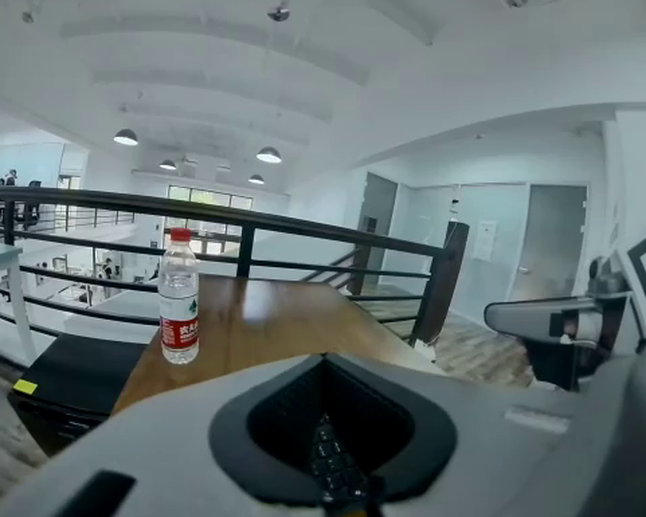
How far is point column 179, row 194 from point column 304, row 148 in cm? Answer in JSON.

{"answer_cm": 397}

Along the viewing direction, how far away is point column 473, row 132 in cm? Answer in JSON.

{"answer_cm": 146}

Tell me how far into the scene point column 148, row 238 sits, measured from the camera. In cm, please. Answer in JSON.

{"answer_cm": 517}

Let me know how far beyond point column 492, row 249 point column 179, row 194 sits along the viewing direction. In cm, please. Answer in JSON.

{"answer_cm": 234}

Give the depth of point column 425, row 352 relative to the camera. In cm, please. Answer in JSON.

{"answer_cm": 163}

distance from camera to point column 304, row 148 in cm? Answer in JSON.

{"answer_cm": 491}

Depth reading at point column 277, row 359 in cm? Answer in JSON.

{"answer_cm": 36}

